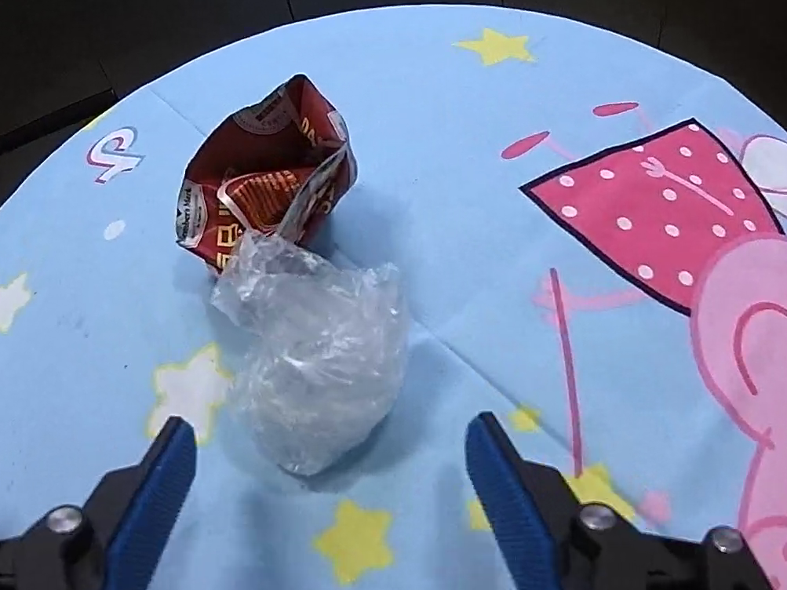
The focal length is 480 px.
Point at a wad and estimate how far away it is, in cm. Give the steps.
Position in the image: (321, 369)
Opposite edges: (298, 246), (339, 461)
Size in pixels = √((339 - 298)² + (461 - 246)²) = 219 px
True size ≈ 6.1 cm
Distance = focal length × true size / size in pixels = 480 × 6.1 / 219 = 13.4 cm
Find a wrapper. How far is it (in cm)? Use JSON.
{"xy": [266, 180], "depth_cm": 18.1}
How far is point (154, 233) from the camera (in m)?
0.22
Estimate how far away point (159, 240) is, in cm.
21.4
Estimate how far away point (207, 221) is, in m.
0.18
